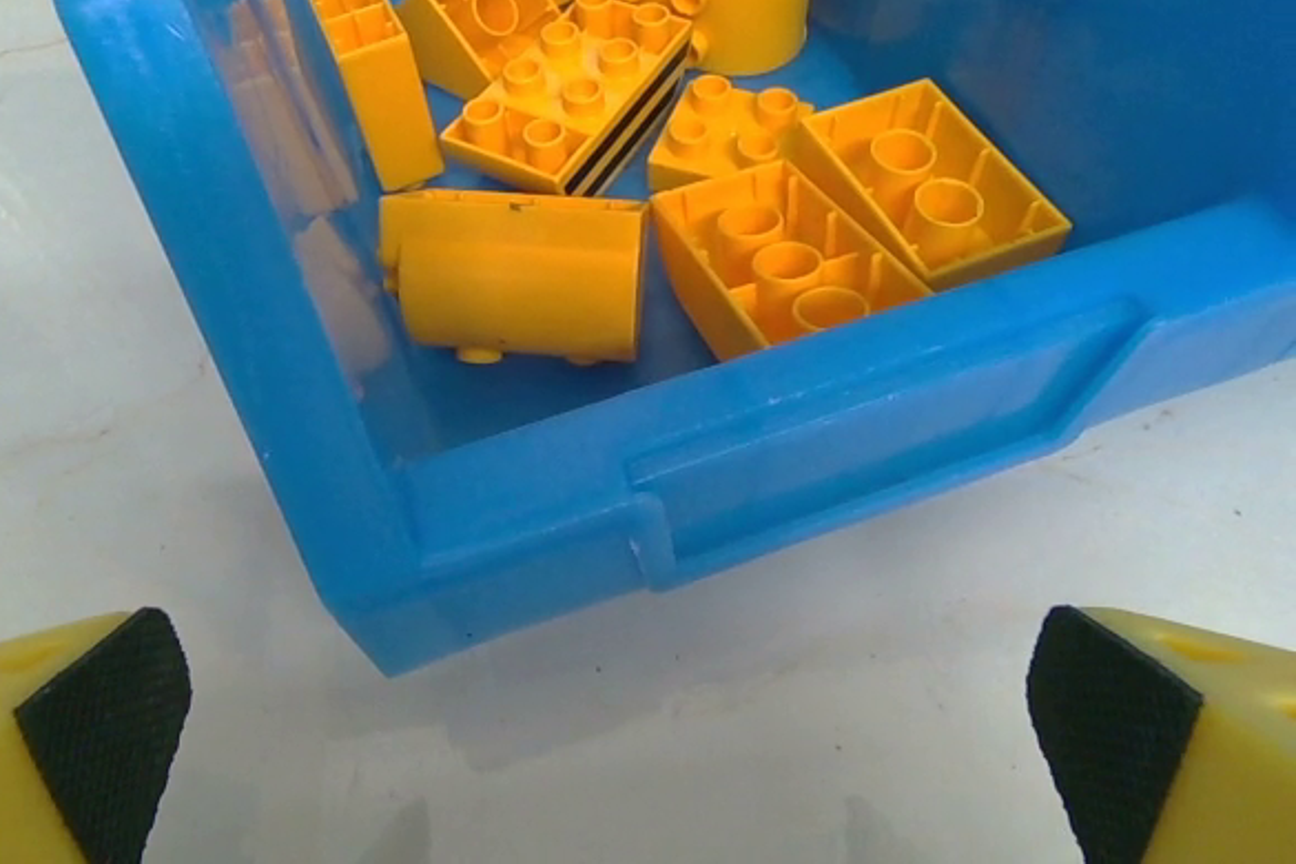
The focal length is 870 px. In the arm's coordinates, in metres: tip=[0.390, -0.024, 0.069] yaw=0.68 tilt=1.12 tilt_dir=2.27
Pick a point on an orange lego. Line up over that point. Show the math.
Orange lego: at (900, 156)
Going straight down, the gripper lands at: (619, 768)
Offset right in the image ≈ 0.061 m
Offset up in the image ≈ 0.111 m
Image right, in the arm's axes = (cos(yaw), sin(yaw)) = (cos(0.68), sin(0.68)) = (0.778, 0.629)
Image up, in the arm's axes = (-sin(yaw), cos(yaw)) = (-0.629, 0.778)
Move = offset right × image right + offset up × image up = 0.061 × (0.778, 0.629) + 0.111 × (-0.629, 0.778) = (-0.022, 0.125) m
Goal = tip + move = (0.390, -0.024) + (-0.022, 0.125) = (0.368, 0.101) m
Distance to move = √((-0.022)² + 0.125²) = 0.127 m
Lined up already (within 0.02 m)? 0.127 ≥ 0.02, so no
